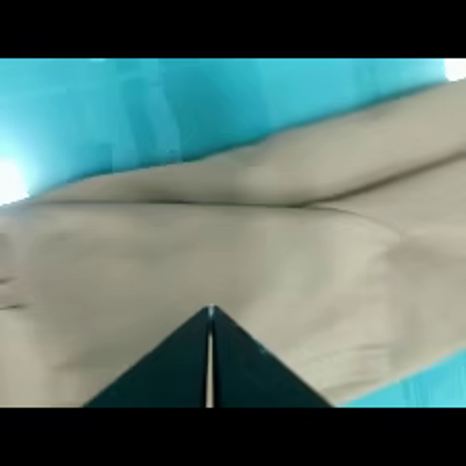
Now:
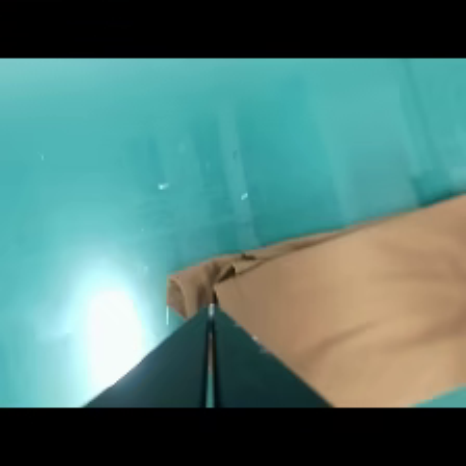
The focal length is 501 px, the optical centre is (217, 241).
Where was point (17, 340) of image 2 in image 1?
out of view
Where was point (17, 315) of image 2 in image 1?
out of view
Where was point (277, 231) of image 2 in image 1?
[160, 126]
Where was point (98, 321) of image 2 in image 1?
out of view
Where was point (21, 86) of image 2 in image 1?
out of view
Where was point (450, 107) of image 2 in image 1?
out of view
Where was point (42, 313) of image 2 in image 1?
out of view
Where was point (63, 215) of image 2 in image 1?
out of view
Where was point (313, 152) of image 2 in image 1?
out of view
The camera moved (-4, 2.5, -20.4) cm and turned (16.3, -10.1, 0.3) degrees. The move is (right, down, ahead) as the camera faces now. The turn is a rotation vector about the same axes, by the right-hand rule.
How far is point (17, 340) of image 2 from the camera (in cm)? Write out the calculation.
Same point in image 1: out of view, so can't triangulate
Depth ≈ 45.6 cm
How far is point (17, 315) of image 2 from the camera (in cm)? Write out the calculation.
Same point in image 1: out of view, so can't triangulate
Depth ≈ 46.1 cm
